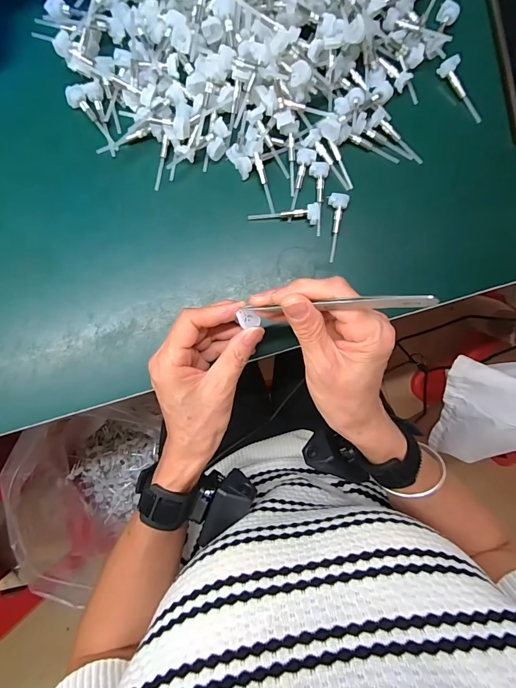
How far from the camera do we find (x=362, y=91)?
0.342 m

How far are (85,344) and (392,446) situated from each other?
28.4 cm

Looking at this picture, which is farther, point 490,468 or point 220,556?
point 490,468

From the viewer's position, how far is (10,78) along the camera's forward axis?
13.74 inches

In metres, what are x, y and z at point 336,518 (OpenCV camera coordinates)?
(0.061, 0.136, 0.281)

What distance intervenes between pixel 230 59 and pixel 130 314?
0.790ft

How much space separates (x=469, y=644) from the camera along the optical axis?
0.626 feet

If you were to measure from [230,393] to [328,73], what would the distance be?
11.79 inches

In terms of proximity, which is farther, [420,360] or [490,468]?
[490,468]

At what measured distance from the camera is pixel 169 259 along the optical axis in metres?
0.346

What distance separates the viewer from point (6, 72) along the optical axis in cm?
34.9

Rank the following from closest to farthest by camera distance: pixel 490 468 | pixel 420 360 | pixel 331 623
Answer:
pixel 331 623 < pixel 420 360 < pixel 490 468

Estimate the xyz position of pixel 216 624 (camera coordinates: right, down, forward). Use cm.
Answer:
(-2.5, 17.2, 22.1)

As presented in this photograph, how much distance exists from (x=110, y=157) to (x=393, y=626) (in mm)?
427

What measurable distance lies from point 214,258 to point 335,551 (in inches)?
10.45

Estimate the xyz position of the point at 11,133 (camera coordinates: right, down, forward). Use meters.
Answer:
(-0.238, -0.204, 0.348)

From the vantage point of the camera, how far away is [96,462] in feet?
2.762

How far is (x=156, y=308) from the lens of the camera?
0.342 m

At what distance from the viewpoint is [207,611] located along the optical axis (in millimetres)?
230

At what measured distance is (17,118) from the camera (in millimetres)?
348

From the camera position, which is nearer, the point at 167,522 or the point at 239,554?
the point at 239,554

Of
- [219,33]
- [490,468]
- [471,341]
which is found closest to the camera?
[219,33]

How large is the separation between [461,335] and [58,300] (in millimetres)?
916
